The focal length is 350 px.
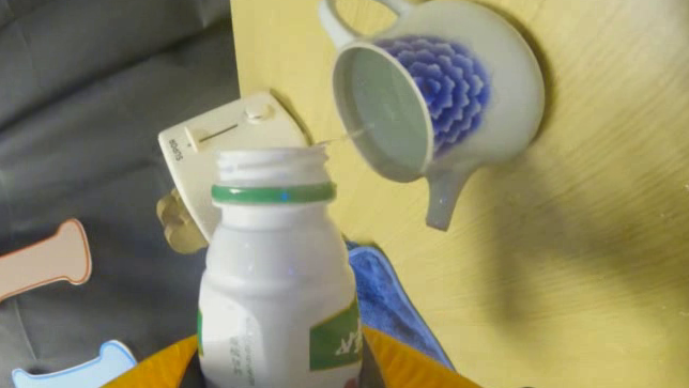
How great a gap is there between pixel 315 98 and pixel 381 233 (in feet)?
0.58

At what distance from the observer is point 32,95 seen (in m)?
0.43

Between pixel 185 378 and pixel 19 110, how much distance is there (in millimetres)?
726

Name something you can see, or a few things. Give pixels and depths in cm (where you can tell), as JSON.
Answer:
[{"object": "open teapot", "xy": [444, 84], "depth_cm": 11.0}, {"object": "wooden table", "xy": [634, 148]}, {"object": "white water bottle", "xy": [276, 298]}]

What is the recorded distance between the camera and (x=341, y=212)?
0.44 meters

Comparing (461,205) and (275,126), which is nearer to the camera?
(461,205)

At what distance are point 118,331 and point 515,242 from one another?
55.7 cm

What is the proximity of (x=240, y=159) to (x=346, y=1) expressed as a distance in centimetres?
18.5

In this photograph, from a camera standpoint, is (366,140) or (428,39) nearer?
(428,39)

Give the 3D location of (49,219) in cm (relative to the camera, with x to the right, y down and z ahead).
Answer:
(-55.1, 6.2, 47.0)

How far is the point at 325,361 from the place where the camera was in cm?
9.7

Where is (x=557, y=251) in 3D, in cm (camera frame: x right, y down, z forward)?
(12.4, 3.7, 16.5)

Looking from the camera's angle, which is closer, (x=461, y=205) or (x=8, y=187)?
(x=461, y=205)

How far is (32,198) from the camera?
476 mm

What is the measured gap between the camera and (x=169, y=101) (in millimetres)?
590

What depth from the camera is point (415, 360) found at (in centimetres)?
11.2

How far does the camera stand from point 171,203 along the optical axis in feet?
1.32

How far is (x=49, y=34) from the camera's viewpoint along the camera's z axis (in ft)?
1.19
